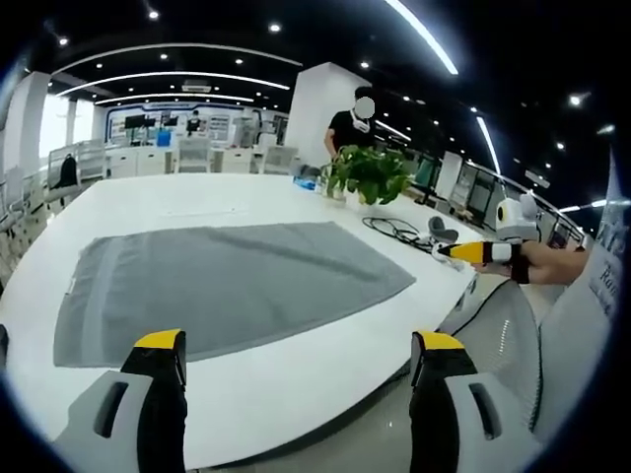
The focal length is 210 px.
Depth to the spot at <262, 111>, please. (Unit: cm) 566.3
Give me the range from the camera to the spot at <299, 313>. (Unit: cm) 30.4
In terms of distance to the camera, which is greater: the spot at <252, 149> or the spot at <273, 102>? spot at <273, 102>
